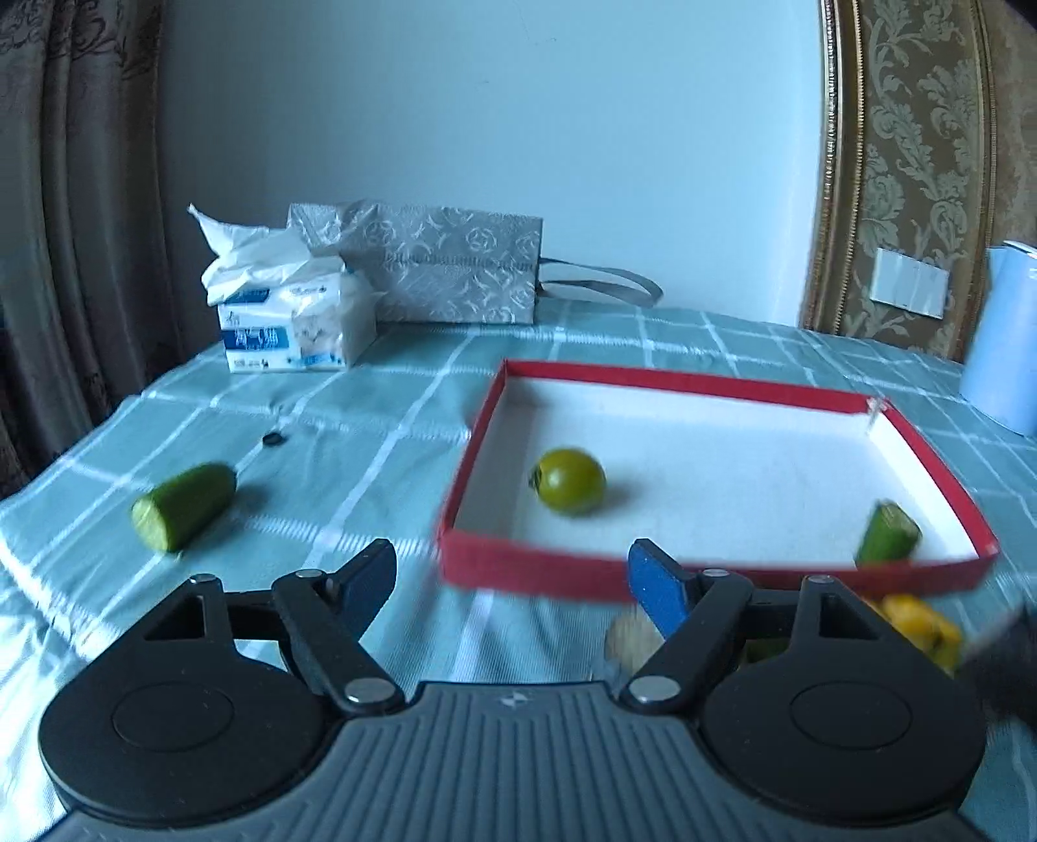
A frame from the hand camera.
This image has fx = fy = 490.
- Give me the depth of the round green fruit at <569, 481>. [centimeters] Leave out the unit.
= 23.4
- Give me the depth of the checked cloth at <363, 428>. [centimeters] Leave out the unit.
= 32.5
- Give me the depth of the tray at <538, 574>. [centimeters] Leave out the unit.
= 19.1
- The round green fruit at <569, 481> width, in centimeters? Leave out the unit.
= 3.9
